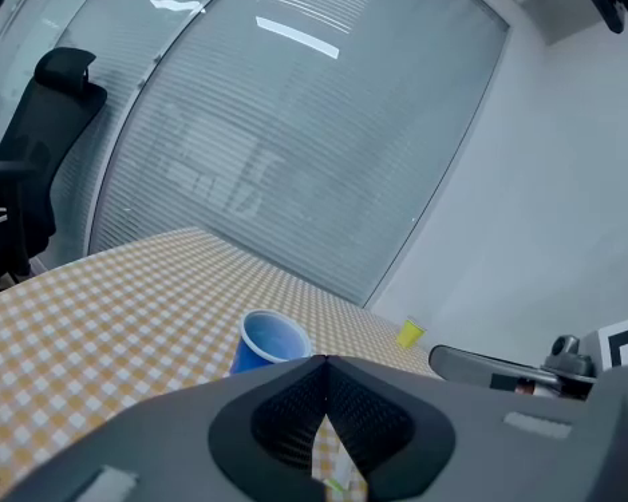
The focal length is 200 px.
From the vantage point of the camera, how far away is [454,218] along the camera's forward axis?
0.587 m

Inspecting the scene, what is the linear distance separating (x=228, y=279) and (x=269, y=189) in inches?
12.82

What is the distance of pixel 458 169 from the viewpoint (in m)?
0.595

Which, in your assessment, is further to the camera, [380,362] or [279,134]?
[279,134]

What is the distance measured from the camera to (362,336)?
1.468 feet

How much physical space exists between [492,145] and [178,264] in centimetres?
94.4

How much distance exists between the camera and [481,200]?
537 millimetres

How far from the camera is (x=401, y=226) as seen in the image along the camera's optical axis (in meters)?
0.637

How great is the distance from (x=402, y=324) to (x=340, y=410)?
676 millimetres

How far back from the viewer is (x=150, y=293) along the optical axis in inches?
8.98

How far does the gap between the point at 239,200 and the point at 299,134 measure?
27.0cm

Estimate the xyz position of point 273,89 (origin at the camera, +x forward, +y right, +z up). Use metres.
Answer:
(0.535, -0.128, 0.505)

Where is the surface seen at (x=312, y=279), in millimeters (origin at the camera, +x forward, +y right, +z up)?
(657, -5, -92)

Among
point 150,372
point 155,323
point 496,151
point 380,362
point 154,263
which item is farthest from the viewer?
point 496,151

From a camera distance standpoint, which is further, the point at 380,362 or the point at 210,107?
the point at 210,107

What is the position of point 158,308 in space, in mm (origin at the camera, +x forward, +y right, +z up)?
(215, -197, -70)

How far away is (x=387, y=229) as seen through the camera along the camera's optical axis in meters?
0.638

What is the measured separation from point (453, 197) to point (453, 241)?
0.150 m

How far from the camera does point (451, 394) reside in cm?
5.5

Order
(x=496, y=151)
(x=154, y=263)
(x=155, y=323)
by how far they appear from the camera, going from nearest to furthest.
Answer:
(x=155, y=323) < (x=154, y=263) < (x=496, y=151)

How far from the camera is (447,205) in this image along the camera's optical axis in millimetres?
592

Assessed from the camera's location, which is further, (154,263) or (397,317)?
(397,317)

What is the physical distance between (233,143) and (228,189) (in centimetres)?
14.2
